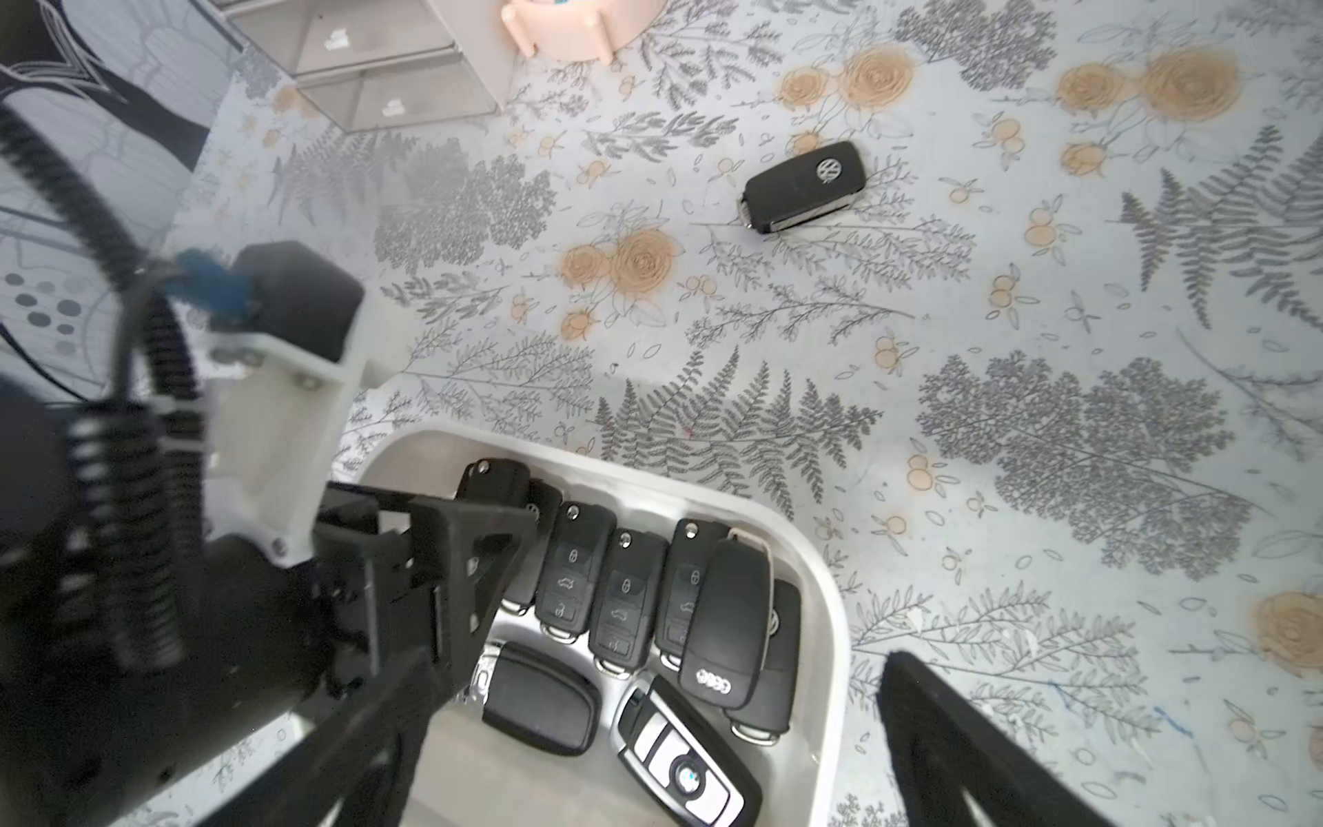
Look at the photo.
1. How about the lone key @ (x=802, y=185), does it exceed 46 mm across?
No.
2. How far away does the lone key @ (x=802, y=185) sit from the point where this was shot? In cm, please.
It's roughly 25.9 cm from the lens.
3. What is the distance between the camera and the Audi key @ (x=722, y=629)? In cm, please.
Its depth is about 20.6 cm.
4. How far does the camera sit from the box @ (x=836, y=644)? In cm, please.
It's 16.8 cm away.
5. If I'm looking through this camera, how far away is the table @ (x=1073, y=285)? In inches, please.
9.0 in, roughly.
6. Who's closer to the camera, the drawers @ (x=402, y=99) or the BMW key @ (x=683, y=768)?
That would be the BMW key.
